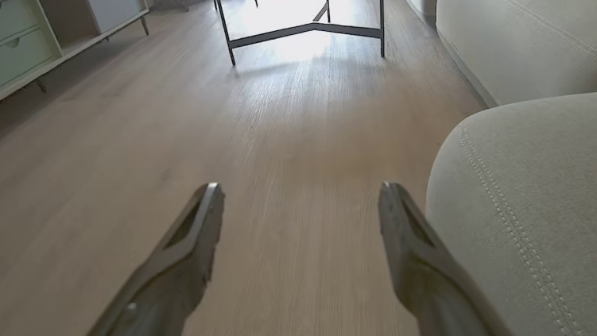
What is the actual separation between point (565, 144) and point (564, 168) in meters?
0.042

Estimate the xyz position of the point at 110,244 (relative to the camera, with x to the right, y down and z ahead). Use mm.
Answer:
(-441, 177, 937)

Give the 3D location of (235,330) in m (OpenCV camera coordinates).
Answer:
(-0.106, 0.271, 0.690)

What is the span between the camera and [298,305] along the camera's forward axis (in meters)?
0.708

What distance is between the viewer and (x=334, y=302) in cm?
70.1

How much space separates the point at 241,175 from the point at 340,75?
26.05 inches

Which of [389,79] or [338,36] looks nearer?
[389,79]

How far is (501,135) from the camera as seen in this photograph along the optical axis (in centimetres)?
43.0

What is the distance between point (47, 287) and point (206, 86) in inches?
40.48

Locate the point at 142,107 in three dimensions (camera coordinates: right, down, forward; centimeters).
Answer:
(-63.8, -24.9, 159.0)

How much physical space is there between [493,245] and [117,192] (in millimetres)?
1015

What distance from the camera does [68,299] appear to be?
814 millimetres

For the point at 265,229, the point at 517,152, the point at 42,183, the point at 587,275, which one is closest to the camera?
the point at 587,275

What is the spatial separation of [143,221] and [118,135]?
558mm

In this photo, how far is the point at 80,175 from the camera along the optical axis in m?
1.223

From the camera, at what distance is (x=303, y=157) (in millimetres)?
1088

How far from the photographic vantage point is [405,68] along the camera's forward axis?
145.4 centimetres

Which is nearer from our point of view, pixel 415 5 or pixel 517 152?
pixel 517 152

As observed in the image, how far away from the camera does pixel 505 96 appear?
0.892 m

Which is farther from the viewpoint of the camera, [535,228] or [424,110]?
[424,110]

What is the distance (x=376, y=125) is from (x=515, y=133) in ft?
2.429

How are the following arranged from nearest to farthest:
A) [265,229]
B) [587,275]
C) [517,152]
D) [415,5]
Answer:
1. [587,275]
2. [517,152]
3. [265,229]
4. [415,5]

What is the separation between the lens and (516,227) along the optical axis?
0.337 metres
